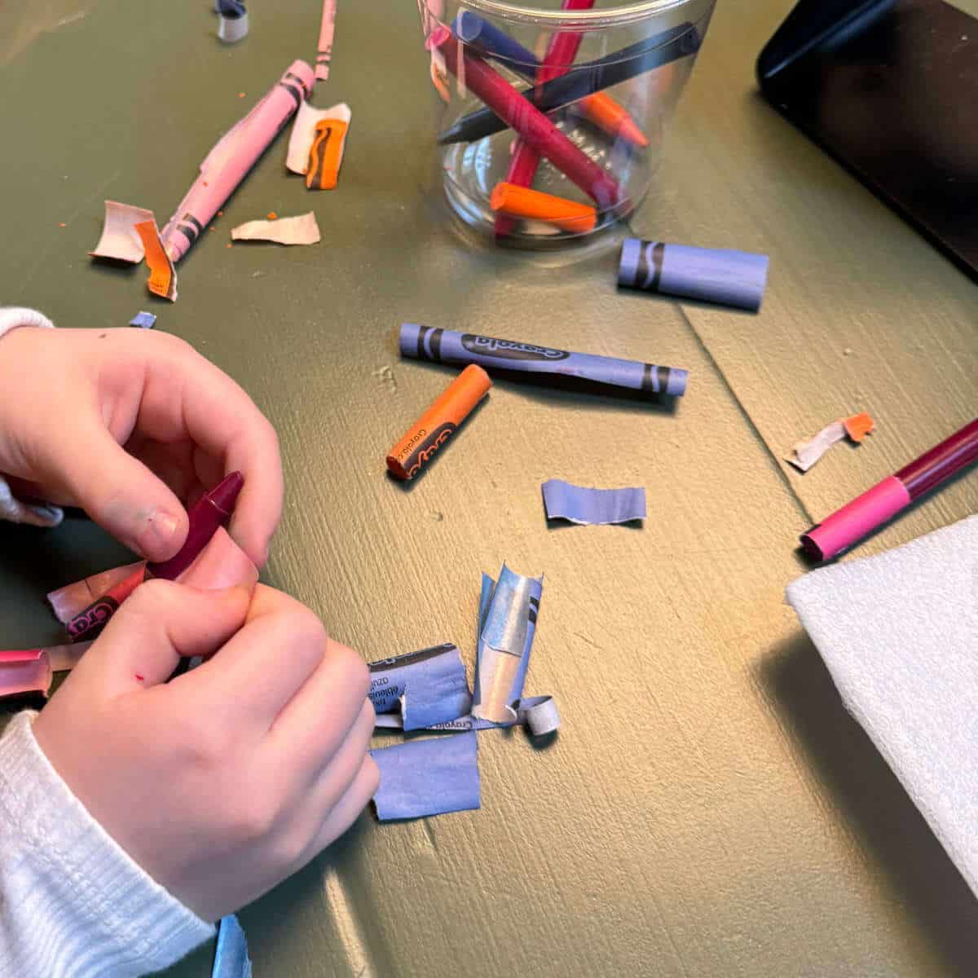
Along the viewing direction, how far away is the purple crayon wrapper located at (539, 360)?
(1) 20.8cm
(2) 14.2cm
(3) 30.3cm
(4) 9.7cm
(3) 30.3cm
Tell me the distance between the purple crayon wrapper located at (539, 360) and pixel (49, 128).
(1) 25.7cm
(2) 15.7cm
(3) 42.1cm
(2) 15.7cm
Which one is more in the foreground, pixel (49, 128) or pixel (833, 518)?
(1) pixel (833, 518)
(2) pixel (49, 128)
(1) pixel (833, 518)
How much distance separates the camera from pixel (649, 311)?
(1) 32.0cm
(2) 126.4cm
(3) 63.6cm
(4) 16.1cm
(1) 32.0cm
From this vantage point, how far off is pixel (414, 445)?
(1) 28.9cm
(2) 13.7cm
(1) 28.9cm
